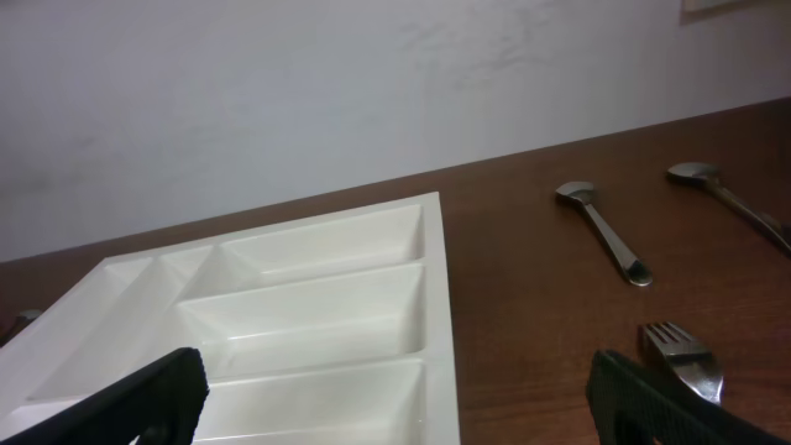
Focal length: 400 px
To center on the metal spoon at column 575, row 192, the arm must translate right.
In the gripper's forward direction, the gap from the tips to the metal spoon at column 575, row 192 measures 347 mm.
